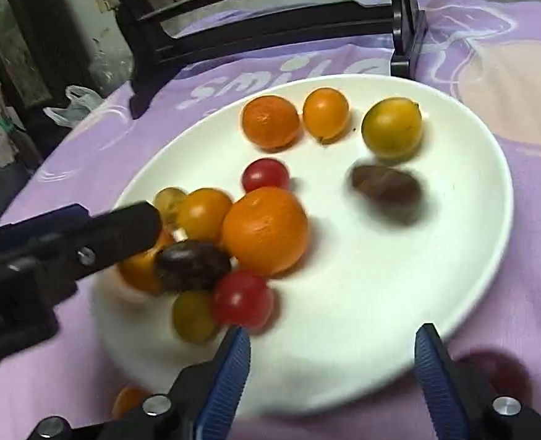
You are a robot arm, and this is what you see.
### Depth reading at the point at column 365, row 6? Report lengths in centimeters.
32.7

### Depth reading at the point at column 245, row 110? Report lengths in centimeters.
28.2

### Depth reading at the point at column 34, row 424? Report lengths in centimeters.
20.2

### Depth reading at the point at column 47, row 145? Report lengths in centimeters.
164.6

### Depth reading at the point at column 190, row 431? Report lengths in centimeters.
7.3

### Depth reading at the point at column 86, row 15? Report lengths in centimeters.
127.3

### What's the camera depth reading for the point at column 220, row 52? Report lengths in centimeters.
43.7

